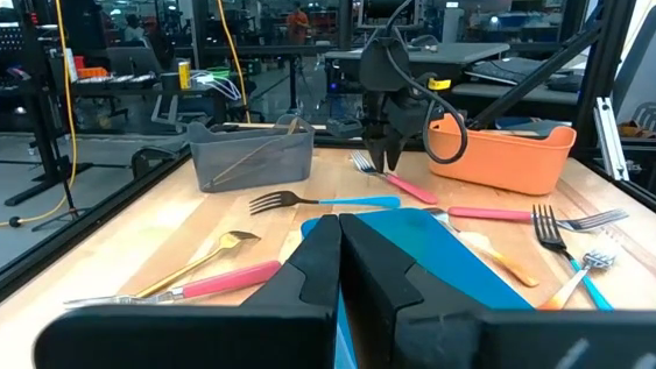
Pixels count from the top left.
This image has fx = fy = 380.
(1) Determine the axial distance between the fingertips and the fork at (280, 199). A rough figure will do.
Solution: About 381 millimeters.
(2) Compute the lateral displacement of the fork at (280, 199) from the center of the fingertips. A rough figure will do.
Solution: Left 40 millimeters.
